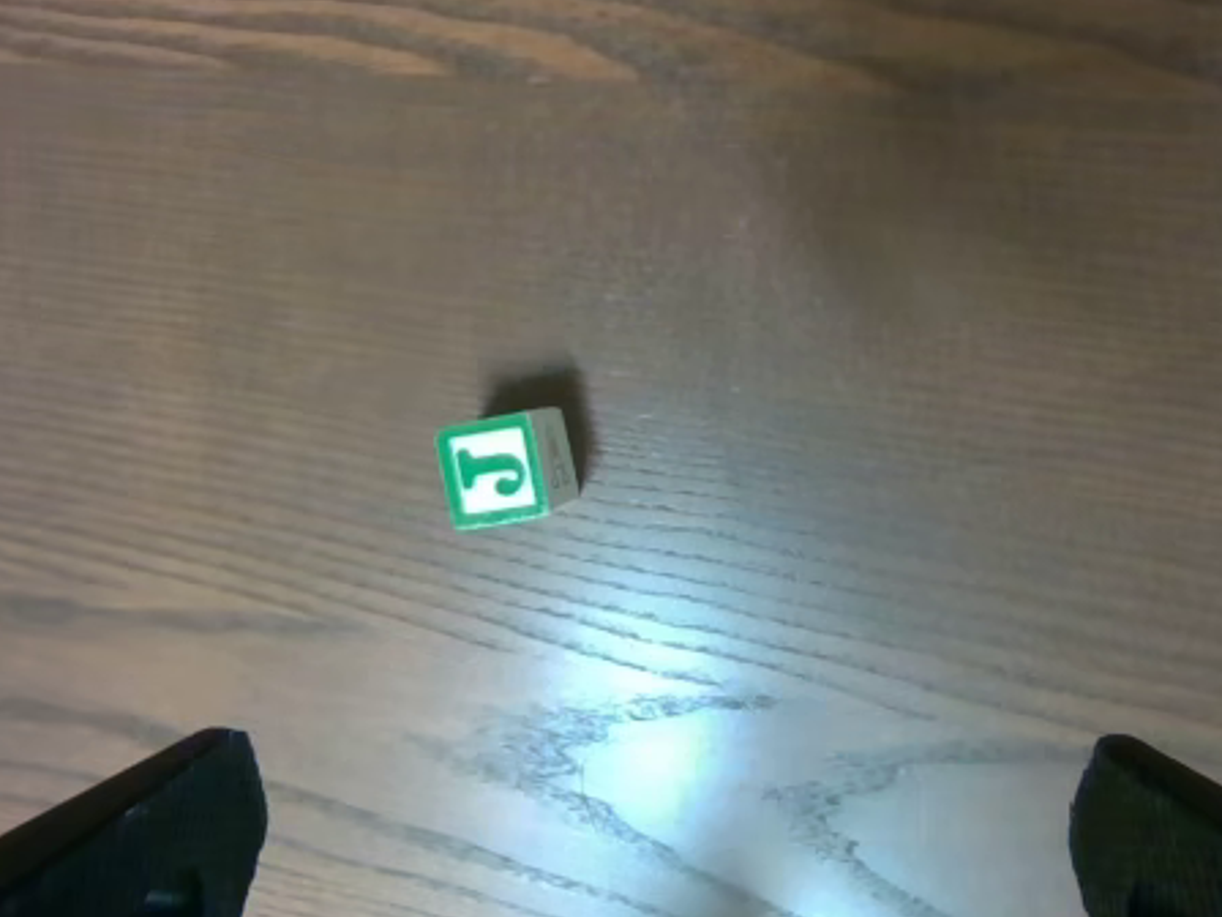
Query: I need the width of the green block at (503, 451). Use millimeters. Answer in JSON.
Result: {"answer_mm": 38}
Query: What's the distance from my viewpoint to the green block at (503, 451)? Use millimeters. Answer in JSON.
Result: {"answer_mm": 245}
